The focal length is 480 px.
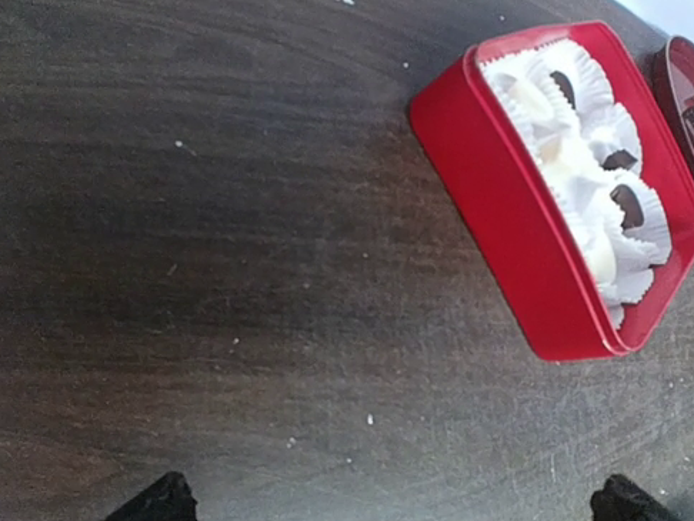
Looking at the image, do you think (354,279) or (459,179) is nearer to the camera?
(354,279)

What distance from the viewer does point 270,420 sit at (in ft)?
0.641

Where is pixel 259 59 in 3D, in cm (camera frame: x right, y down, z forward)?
(-4.6, -10.2, 23.0)

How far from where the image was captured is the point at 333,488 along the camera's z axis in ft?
0.654

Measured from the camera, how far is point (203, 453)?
0.181 m

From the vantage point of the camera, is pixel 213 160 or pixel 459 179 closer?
pixel 213 160

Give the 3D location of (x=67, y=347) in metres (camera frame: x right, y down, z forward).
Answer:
(-0.111, 0.034, 0.167)

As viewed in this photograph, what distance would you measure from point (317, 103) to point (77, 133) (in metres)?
0.119

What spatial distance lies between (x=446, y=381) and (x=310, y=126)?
0.478 feet

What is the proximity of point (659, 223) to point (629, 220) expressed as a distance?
1.74 inches

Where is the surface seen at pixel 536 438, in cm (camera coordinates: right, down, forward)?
(10.9, 10.5, 25.3)

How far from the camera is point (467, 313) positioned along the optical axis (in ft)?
0.822

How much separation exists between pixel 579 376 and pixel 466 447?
101 millimetres

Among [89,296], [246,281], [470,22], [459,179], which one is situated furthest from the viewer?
[470,22]

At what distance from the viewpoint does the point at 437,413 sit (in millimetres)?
230

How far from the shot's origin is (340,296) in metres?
0.222

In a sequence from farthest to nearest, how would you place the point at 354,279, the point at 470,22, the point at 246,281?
the point at 470,22, the point at 354,279, the point at 246,281

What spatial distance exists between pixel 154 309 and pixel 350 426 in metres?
0.100

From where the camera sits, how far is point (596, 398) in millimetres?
281

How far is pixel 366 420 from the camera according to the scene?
21.3 cm

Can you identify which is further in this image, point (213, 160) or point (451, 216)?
point (451, 216)

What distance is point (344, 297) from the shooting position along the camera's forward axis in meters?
0.222

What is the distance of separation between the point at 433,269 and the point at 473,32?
182mm
